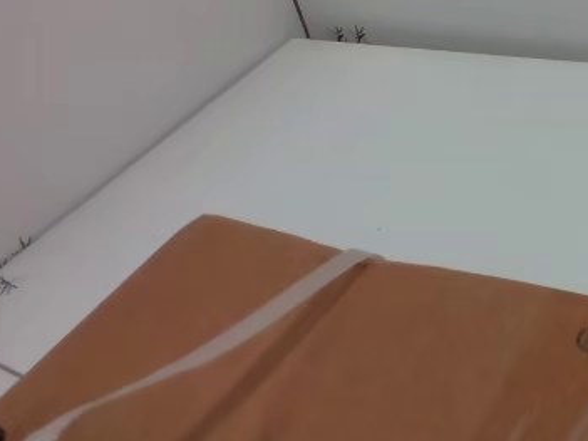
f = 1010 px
Distance, the point at (491, 408) to pixel (20, 190)?
Answer:
46.2 cm
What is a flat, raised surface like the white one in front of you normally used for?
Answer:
It is normally used for resting or placing things on.
Along the viewing direction, how far away is pixel (575, 153)?
Answer:
Maybe 67.2 cm.
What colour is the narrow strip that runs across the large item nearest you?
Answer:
The strip is a pale greyish white.
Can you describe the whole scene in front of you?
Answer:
I see a large brown item with a pale strip running across it, resting on a plain white surface. Behind and to the left are pale upright surfaces, with a few small dark spiky marks near the edges. The rest of the white surface looks almost empty.
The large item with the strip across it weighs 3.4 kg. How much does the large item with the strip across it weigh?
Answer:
It weighs 3.4 kg.
How far back from the lens is pixel (322, 416)?
Answer:
It's roughly 54.1 cm from the lens.
